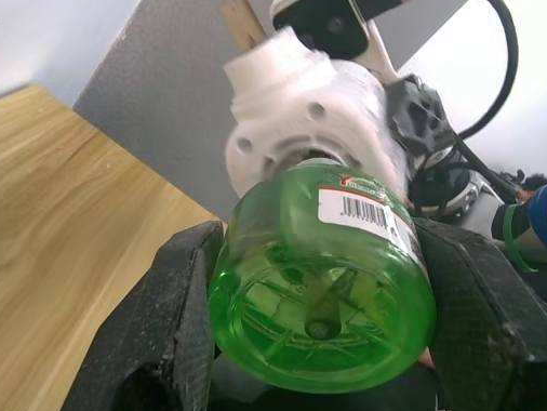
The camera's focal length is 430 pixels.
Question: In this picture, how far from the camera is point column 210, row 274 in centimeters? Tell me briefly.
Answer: Around 8.5 centimeters.

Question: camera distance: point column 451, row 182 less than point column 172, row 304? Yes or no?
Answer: no

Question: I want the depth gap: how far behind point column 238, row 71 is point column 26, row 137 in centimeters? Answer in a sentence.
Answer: That's about 29.0 centimeters.

